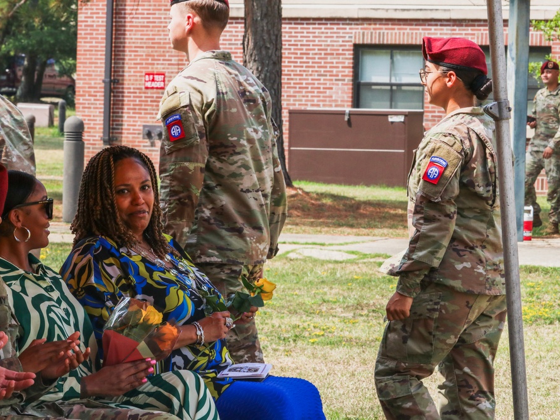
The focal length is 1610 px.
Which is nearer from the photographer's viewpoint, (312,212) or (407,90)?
(312,212)

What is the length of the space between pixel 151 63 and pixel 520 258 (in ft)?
52.7

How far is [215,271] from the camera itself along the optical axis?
7426mm

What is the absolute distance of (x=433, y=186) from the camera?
6598 millimetres

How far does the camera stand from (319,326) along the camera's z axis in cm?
1264

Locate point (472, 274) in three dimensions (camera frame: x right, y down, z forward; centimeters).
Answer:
(81, 27, 677)

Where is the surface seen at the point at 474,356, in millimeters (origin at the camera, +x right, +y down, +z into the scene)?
(849, 637, 7045)

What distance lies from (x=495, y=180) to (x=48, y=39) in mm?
58851

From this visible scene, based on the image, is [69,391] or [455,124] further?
[455,124]

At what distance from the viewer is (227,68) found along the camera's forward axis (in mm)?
7474

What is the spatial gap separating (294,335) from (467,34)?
2122 cm

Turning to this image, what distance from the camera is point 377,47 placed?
3387cm

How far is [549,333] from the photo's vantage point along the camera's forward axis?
1245cm

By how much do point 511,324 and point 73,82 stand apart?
6865cm

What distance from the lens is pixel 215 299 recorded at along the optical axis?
649 cm

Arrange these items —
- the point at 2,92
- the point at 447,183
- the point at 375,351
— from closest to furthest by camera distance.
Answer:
the point at 447,183, the point at 375,351, the point at 2,92

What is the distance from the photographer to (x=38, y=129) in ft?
184

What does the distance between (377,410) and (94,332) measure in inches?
132

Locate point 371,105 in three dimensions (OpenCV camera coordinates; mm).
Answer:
(1941, -2223, 34315)

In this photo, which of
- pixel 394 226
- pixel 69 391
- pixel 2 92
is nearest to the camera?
pixel 69 391

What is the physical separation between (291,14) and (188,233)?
2617 cm

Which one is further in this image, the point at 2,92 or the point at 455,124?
the point at 2,92

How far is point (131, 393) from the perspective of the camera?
18.8ft
